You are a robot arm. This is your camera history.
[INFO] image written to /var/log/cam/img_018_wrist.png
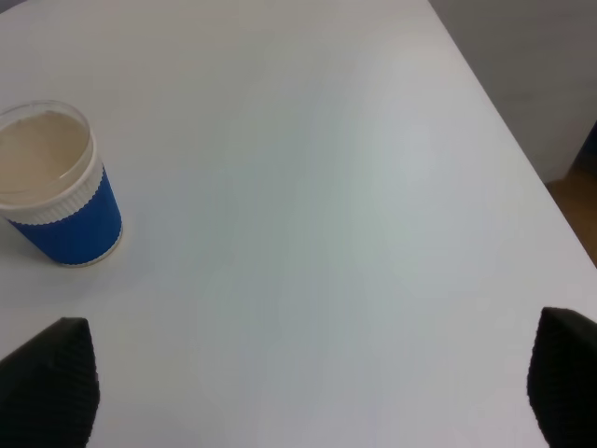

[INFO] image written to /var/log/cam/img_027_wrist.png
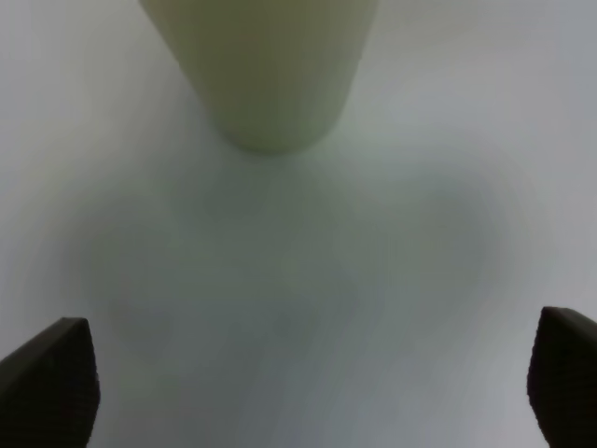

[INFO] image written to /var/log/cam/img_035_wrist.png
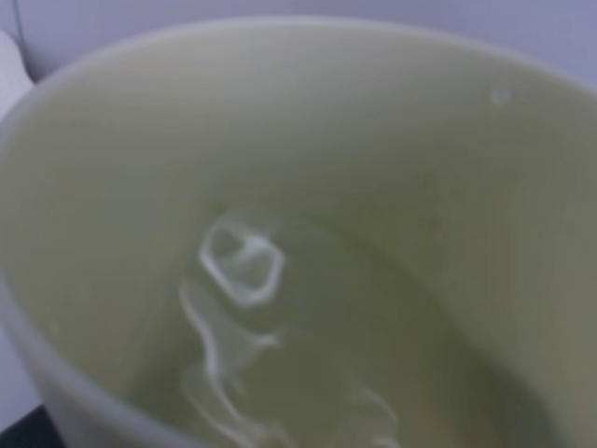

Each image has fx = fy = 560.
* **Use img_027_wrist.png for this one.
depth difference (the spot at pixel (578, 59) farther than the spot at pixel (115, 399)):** 40mm
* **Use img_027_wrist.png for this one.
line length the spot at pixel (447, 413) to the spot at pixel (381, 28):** 144mm
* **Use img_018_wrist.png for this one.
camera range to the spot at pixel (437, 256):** 406mm
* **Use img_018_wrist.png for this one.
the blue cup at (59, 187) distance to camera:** 334mm
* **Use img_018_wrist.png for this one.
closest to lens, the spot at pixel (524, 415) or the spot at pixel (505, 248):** the spot at pixel (524, 415)
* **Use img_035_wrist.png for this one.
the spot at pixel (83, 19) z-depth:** 419mm
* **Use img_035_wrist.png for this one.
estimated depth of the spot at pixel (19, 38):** 437mm
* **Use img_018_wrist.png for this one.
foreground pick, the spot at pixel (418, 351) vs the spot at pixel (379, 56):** the spot at pixel (418, 351)
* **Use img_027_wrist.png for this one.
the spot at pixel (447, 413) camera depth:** 183mm
